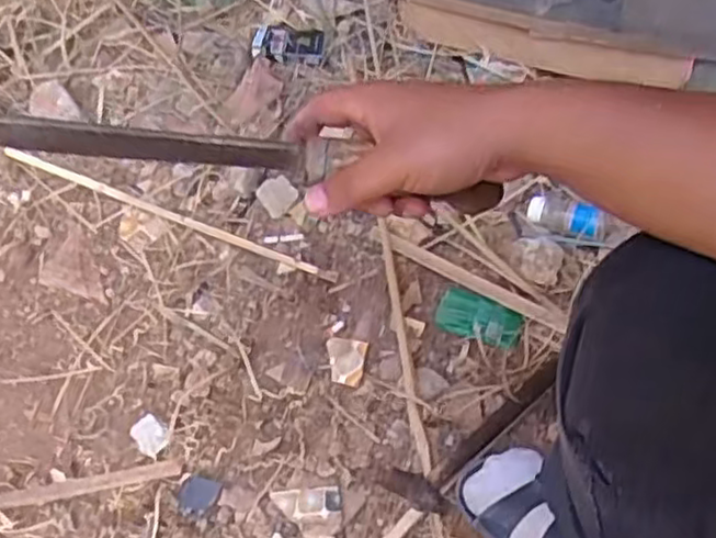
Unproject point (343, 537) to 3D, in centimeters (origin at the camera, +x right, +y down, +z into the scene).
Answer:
(-1.4, 27.2, 79.4)

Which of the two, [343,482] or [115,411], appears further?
[115,411]

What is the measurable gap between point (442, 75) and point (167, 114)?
0.40 meters

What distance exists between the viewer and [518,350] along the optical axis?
0.92m

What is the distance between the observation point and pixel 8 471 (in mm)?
883

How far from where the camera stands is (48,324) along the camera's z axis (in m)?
0.99

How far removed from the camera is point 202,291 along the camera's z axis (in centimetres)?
99.2

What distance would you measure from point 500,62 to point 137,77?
543 mm

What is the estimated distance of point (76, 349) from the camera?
96.2cm

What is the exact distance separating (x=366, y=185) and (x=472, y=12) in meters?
0.71

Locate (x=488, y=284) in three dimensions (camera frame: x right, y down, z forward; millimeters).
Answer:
(160, 19, 957)

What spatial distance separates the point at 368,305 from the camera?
0.96 metres

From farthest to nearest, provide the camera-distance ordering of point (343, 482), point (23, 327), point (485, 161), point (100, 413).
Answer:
point (23, 327) → point (100, 413) → point (343, 482) → point (485, 161)

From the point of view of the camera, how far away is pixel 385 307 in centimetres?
94.8

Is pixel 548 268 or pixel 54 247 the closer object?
pixel 548 268

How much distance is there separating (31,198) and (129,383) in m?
0.35

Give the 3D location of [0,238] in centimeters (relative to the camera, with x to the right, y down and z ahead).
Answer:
(-49.1, -4.2, 108.6)

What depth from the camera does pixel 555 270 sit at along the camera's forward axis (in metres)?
0.95

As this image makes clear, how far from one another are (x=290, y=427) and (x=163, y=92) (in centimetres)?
56.1

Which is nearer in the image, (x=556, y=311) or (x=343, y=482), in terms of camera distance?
(x=343, y=482)

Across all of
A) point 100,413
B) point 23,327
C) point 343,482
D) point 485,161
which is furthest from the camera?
point 23,327

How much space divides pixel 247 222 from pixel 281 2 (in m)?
0.39

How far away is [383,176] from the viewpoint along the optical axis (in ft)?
1.44
